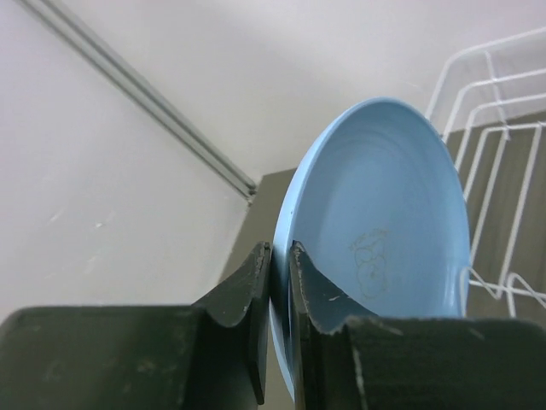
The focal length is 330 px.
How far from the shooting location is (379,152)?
189mm

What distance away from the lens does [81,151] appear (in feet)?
1.602

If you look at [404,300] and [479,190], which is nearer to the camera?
[404,300]

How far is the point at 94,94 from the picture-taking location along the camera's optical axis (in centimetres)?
50.7

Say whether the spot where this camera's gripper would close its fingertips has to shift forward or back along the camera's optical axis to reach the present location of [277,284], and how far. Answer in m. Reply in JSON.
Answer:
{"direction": "back", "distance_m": 0.025}

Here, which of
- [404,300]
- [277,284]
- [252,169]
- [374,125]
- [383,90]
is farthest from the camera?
[252,169]

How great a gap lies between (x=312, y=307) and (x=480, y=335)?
4.8 centimetres

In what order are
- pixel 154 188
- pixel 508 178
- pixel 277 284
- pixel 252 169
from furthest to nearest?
pixel 252 169, pixel 154 188, pixel 508 178, pixel 277 284

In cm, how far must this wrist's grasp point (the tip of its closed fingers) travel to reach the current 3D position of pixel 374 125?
8.8

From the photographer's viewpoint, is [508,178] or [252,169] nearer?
[508,178]

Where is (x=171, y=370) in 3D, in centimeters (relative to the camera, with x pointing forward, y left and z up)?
(3.4, 1.1, -1.7)

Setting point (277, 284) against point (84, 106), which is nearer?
point (277, 284)

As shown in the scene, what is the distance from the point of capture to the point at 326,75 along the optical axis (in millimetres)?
435

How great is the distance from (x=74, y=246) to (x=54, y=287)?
60mm

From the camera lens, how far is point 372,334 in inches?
1.28

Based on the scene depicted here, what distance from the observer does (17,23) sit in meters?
0.443

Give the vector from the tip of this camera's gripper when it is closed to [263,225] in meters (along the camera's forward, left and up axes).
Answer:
(0.430, 0.026, -0.015)

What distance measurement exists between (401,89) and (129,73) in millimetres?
416

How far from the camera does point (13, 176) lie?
427 mm

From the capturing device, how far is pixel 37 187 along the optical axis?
0.446 m

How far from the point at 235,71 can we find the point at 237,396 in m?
0.473

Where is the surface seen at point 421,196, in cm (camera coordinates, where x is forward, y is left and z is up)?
(21.7, -9.4, 0.6)

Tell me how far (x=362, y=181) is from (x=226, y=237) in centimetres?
51.5

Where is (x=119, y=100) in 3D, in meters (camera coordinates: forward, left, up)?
(0.534, 0.255, 0.170)

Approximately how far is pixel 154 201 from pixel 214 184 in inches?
5.13

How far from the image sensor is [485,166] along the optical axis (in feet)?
1.230

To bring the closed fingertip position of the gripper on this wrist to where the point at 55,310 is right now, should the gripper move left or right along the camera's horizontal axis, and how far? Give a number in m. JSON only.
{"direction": "left", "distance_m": 0.024}
